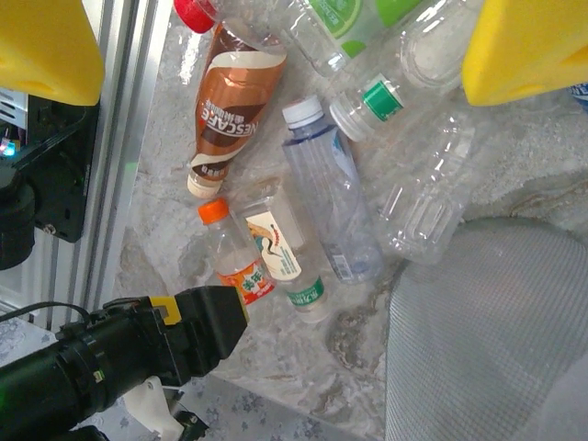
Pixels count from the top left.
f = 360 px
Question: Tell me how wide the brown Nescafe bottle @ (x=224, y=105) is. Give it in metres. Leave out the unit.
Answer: 0.053

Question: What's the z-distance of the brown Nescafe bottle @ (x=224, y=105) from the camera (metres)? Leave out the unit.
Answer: 0.282

